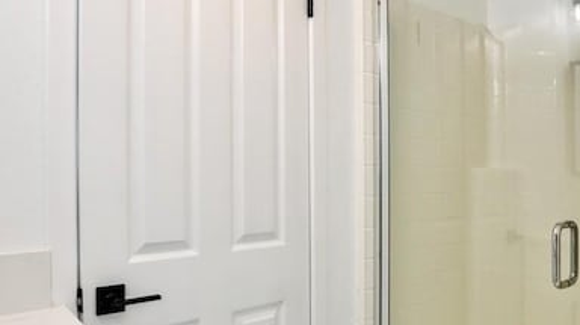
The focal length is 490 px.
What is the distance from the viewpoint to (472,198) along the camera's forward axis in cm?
180

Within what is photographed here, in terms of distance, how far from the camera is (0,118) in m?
1.11

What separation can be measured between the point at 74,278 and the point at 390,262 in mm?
1132

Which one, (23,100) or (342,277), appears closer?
(23,100)

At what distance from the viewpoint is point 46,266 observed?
3.73 ft

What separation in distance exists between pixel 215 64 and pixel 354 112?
0.60 metres

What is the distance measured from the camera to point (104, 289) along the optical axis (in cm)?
122

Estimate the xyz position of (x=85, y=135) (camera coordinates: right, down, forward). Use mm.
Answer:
(-503, -66, 1211)

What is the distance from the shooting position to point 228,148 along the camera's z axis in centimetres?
147

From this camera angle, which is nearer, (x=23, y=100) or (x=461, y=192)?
(x=23, y=100)

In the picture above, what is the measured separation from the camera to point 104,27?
49.1 inches

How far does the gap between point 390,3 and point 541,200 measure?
88 cm

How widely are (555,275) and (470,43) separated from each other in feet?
2.73

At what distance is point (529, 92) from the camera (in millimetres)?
1622

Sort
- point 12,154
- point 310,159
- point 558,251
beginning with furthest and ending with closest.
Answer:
point 310,159, point 558,251, point 12,154

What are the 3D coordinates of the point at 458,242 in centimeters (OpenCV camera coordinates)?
(63, 30, 183)

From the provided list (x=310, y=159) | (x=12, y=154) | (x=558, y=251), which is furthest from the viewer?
(x=310, y=159)

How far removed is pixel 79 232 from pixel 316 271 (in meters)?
0.80

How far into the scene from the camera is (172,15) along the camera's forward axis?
1366 millimetres

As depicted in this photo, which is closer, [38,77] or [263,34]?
[38,77]

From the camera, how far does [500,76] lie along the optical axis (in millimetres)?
1695

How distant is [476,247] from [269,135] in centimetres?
88

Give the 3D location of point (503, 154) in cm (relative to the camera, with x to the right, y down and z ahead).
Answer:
(74, -2, 170)
